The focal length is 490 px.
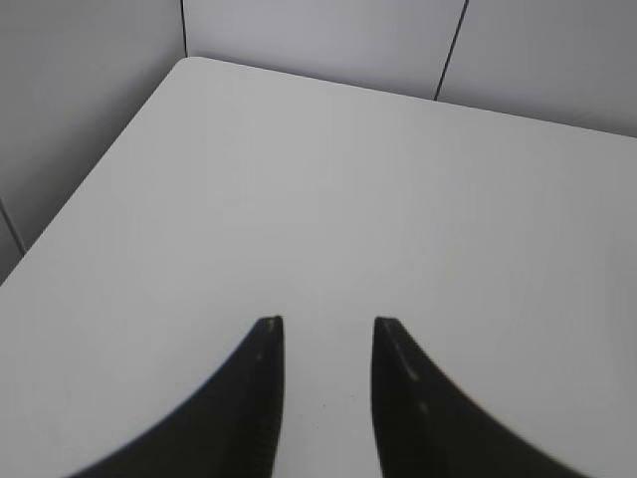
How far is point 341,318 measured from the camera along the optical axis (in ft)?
1.398

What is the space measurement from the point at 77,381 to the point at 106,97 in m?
0.351

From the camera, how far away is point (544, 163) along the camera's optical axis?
24.60 inches

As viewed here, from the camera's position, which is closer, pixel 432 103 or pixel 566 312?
pixel 566 312

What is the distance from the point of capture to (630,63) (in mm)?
657

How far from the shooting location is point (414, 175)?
57.9 cm

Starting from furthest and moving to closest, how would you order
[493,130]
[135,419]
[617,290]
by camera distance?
[493,130]
[617,290]
[135,419]

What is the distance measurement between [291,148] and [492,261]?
0.859 ft

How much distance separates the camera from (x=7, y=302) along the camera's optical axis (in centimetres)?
40.1

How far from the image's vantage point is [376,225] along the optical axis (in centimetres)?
51.2

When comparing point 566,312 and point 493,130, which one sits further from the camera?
point 493,130

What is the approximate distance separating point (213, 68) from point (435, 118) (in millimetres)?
321

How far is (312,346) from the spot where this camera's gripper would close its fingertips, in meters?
0.292

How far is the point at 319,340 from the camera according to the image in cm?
40.8

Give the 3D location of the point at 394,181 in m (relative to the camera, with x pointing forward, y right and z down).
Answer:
(0.567, 0.088, -0.047)

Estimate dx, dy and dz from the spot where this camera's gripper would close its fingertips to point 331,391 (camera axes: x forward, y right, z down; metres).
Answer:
(0.257, 0.008, 0.098)

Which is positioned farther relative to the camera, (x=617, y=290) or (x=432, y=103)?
(x=432, y=103)

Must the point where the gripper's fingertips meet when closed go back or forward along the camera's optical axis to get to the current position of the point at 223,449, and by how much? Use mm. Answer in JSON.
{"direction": "back", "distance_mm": 54}

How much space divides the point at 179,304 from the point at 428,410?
368 mm

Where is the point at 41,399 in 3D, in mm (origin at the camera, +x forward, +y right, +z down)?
(350, -196, 125)

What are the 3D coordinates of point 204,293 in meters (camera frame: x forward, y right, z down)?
(0.429, -0.100, 0.062)

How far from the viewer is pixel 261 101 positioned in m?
0.656

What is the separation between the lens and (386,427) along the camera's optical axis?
0.098 metres

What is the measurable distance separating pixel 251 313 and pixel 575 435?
0.270m

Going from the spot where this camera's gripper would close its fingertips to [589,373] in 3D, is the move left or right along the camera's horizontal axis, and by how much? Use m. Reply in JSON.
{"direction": "right", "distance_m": 0.225}

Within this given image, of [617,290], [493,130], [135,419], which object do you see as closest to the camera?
[135,419]

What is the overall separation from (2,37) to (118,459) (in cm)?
46.5
